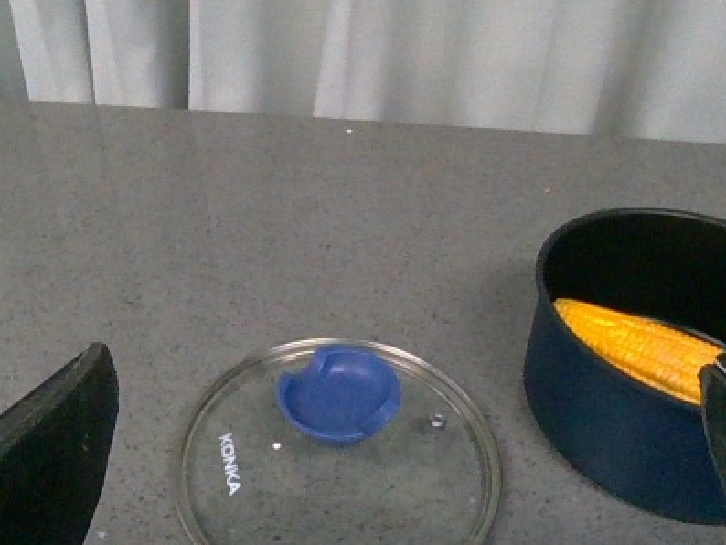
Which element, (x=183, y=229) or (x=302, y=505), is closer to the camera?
(x=302, y=505)

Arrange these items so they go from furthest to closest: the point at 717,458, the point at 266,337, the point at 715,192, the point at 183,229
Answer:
the point at 715,192 → the point at 183,229 → the point at 266,337 → the point at 717,458

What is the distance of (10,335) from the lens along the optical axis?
459 mm

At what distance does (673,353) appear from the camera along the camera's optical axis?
1.301 feet

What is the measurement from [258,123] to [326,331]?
33.3cm

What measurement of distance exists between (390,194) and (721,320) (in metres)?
0.272

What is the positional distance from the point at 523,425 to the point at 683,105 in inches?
17.44

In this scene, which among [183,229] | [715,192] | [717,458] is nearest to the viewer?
[717,458]

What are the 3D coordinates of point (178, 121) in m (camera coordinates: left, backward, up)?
(0.189, -0.731, 0.154)

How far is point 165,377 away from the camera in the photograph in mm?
434

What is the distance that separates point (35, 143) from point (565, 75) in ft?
1.689

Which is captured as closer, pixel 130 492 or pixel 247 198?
pixel 130 492

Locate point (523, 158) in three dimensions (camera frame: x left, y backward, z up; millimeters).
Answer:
(-150, -684, 108)

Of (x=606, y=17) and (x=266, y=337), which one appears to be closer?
(x=266, y=337)

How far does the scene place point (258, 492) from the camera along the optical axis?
368mm

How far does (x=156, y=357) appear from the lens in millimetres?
448

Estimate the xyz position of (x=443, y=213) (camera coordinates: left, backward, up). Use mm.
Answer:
(-65, -598, 49)

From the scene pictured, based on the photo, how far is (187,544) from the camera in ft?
1.133

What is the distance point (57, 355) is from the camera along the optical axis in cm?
44.5

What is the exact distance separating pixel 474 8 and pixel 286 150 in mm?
220

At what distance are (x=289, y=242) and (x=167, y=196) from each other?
5.02 inches

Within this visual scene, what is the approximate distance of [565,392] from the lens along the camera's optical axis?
14.69 inches

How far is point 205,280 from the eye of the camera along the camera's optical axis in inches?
20.18
